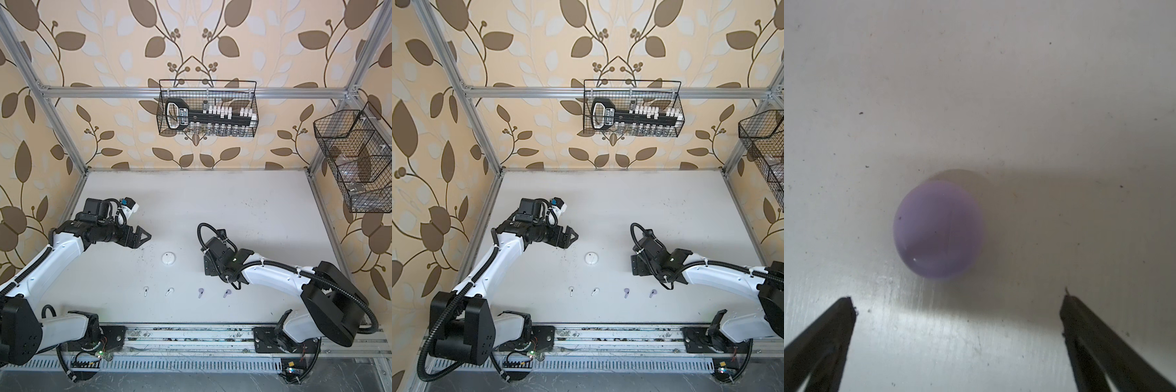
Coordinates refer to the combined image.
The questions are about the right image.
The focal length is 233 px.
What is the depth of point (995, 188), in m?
0.138
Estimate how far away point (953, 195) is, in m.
0.139
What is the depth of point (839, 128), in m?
0.146
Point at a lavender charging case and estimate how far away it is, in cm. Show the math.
Location: (939, 228)
Edges: (893, 231), (984, 227)
Size in the image = √((984 - 893)² + (231 - 227)²) = 91 px
True size ≈ 5.4 cm
Depth = focal length · true size / size in the image = 233 · 5.4 / 91 = 13.8 cm
